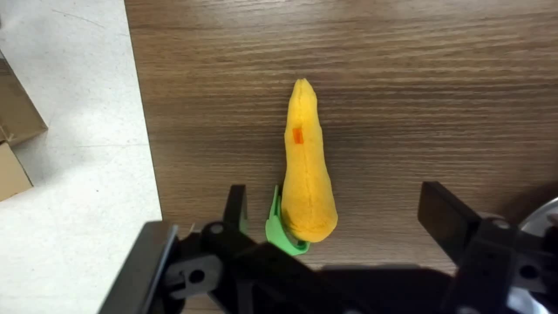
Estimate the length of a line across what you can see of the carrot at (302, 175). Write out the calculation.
Actual span ≈ 9.2 cm
Opposite edges: (289, 100), (314, 242)
Span in pixels = √((314 - 289)² + (242 - 100)²) = 144 px
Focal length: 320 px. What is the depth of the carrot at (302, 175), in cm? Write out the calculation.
Distance = focal length · actual span / span in pixels = 320 · 9.2 / 144 = 20.4 cm
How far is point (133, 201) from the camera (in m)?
1.16
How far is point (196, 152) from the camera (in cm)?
26.9
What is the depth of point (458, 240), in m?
0.13
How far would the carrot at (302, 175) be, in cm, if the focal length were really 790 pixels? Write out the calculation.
Distance = focal length · actual span / span in pixels = 790 · 9.2 / 144 = 50.5 cm
